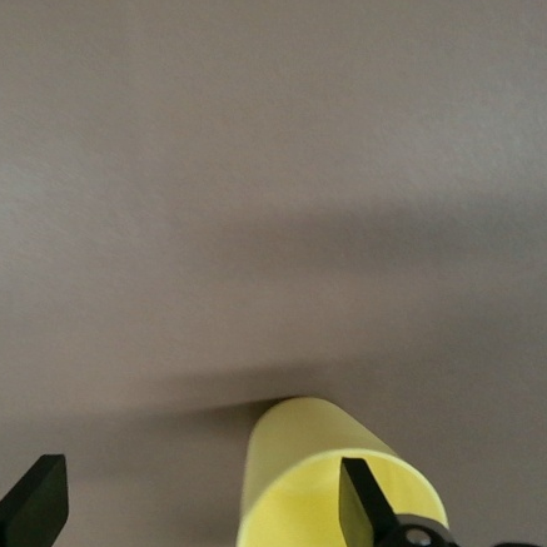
(1) How much does the wrist need to advance for the fingertips to be even with the yellow cup at x=274, y=512? Reply in plain English.
Solution: That'd be 6.2 centimetres.
(2) How far do I shift left or right to line up with the yellow cup at x=274, y=512? Reply in plain English.
Solution: Best guess: 3.0 centimetres to the right.
(3) image from the wrist: is it up or down to get on the yellow cup at x=274, y=512
Reply in plain English.
Solution: Down, toward the yellow cup at x=274, y=512.
